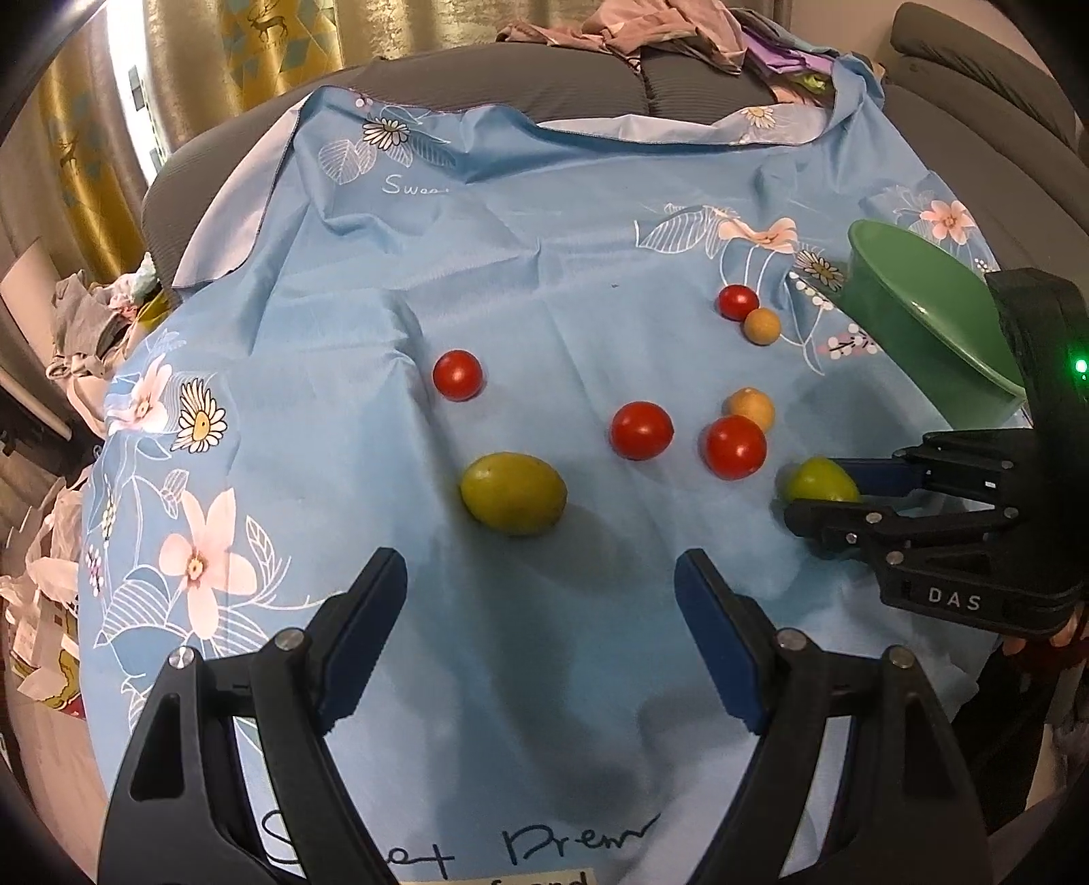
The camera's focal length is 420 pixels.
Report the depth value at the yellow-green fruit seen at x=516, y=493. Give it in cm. about 16.5 cm
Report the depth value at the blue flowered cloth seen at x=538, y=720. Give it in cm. about 13.0 cm
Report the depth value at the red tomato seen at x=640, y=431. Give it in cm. about 19.0 cm
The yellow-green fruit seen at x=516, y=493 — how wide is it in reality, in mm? about 44 mm
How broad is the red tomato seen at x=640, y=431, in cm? about 3.1 cm
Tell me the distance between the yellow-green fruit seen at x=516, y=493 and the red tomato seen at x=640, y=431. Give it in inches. about 2.6 in
